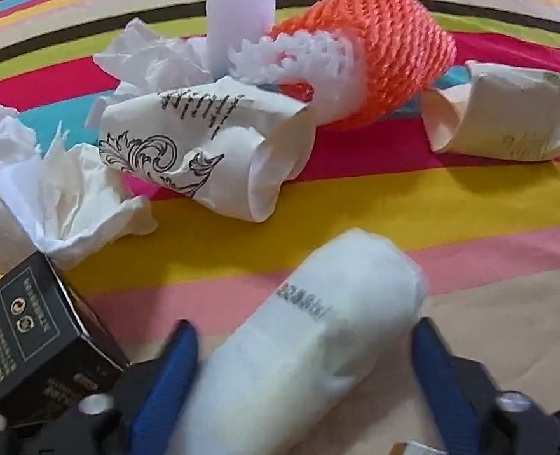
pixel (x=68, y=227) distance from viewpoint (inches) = 5.1
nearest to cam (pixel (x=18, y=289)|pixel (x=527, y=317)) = pixel (x=18, y=289)
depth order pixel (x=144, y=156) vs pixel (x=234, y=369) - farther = pixel (x=144, y=156)
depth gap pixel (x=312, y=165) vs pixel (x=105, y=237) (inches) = 2.4
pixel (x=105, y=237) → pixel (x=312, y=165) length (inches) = 4.0
